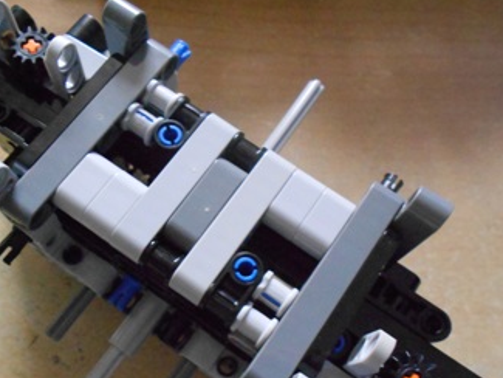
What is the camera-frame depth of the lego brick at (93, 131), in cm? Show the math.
Edges: (163, 47), (10, 217)
Real size parallel to the image plane ~ 5.5 cm
Apparent size = sqrt((163 - 10)**2 + (217 - 47)**2) = 229 px
Focal length ~ 520 px
Distance from the camera = focal length * real size / apparent size = 520 * 5.5 / 229 = 12.5 cm
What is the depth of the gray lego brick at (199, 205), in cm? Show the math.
Edges: (233, 164), (171, 245)
Real size parallel to the image plane ~ 2.3 cm
Apparent size = sqrt((233 - 171)**2 + (245 - 164)**2) = 102 px
Distance from the camera = focal length * real size / apparent size = 520 * 2.3 / 102 = 11.7 cm
